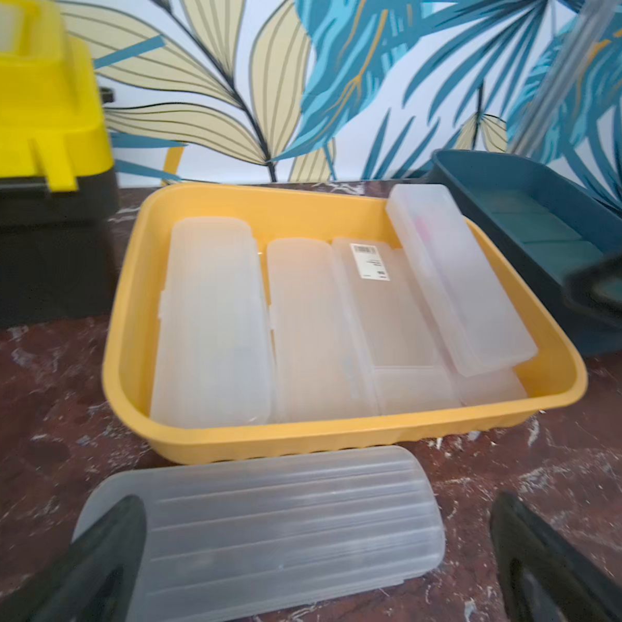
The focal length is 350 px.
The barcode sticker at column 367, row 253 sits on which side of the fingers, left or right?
Hmm, right.
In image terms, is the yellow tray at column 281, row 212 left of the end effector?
yep
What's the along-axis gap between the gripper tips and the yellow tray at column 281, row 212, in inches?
Around 12.2 in to go.
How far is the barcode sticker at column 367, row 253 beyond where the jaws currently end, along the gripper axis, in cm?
Still 31.1 cm.
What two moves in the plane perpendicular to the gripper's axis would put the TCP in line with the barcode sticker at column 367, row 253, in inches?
It's 2.3 in to the right and 1.4 in down.
